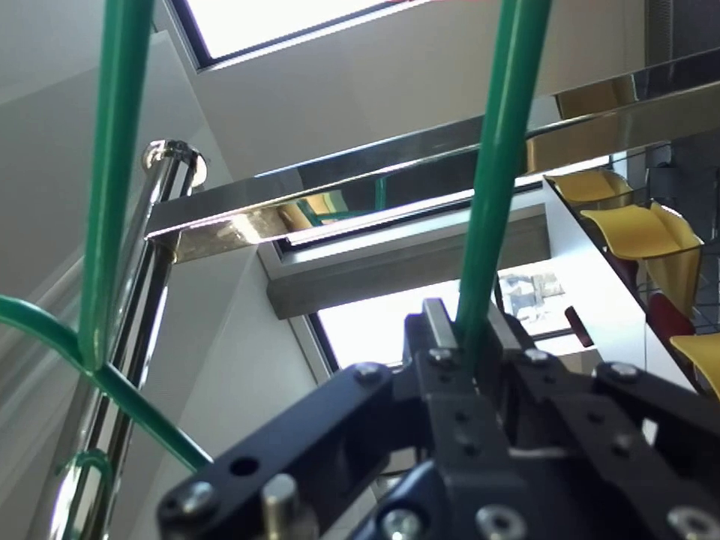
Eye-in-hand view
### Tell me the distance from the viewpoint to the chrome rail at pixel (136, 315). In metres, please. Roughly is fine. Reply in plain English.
The chrome rail at pixel (136, 315) sits 0.23m from the camera.

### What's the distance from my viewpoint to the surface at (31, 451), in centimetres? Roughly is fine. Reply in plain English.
The distance between the lens and the surface at (31, 451) is 113cm.

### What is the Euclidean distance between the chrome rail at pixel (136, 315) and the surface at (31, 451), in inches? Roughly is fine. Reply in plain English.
The Euclidean distance from the chrome rail at pixel (136, 315) to the surface at (31, 451) measures 45in.

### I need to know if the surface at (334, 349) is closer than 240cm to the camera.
no

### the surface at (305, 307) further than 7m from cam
no

